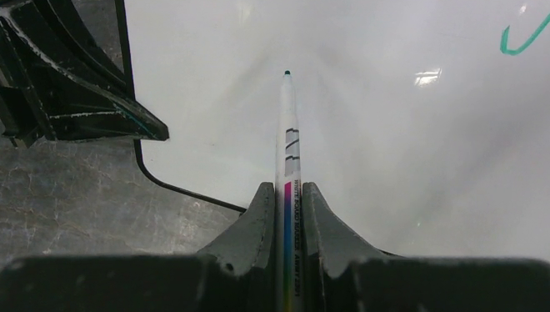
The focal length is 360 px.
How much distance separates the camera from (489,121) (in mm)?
204

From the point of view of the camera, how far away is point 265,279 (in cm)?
7.6

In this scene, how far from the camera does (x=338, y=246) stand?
0.082m

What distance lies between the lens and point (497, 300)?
0.100ft

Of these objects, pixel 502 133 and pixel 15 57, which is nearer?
pixel 502 133

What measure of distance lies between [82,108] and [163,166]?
75mm

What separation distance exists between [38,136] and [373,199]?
0.829 feet

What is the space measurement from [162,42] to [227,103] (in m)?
0.056

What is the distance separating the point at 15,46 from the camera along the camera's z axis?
0.228m

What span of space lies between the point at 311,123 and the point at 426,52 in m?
0.084

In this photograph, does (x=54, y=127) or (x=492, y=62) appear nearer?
(x=492, y=62)

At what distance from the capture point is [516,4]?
16.5 cm

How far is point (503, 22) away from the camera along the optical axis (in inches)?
6.72

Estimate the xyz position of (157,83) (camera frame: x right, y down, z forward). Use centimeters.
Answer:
(-8.2, -5.1, 25.5)

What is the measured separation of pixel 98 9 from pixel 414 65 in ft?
1.107

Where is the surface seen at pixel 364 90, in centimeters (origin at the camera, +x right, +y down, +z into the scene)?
(5.4, -4.0, 21.4)

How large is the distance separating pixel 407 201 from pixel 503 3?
0.142 metres

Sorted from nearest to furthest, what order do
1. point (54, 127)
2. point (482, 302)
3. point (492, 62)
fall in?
point (482, 302) → point (492, 62) → point (54, 127)

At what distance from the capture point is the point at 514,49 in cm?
17.7

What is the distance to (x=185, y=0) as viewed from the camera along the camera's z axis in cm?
21.0

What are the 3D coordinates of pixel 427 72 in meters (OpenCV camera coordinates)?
(0.086, -0.047, 0.196)

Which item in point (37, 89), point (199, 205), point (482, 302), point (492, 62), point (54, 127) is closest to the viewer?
point (482, 302)

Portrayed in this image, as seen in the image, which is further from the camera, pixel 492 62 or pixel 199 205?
pixel 199 205
